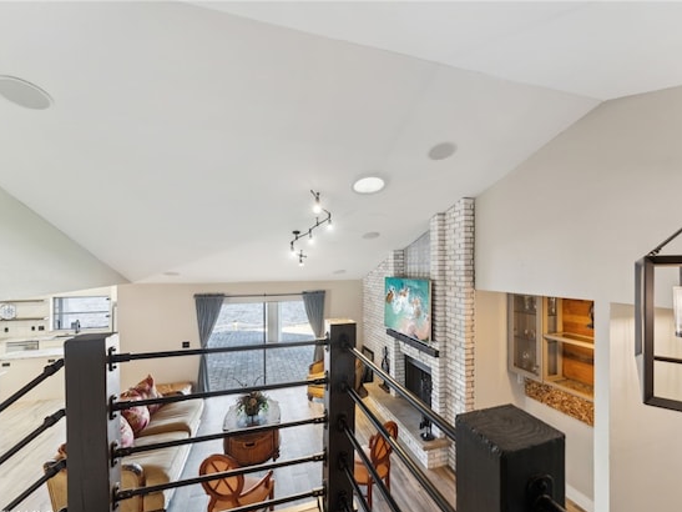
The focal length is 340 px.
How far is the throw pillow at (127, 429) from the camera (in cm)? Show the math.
Edge pixels: (123, 416), (123, 447)
Real span ~ 33.5 cm
Span in pixels = 447 - 416 = 31 px
Depth = focal length * real span / span in pixels = 340 * 33.5 / 31 = 367.4 cm
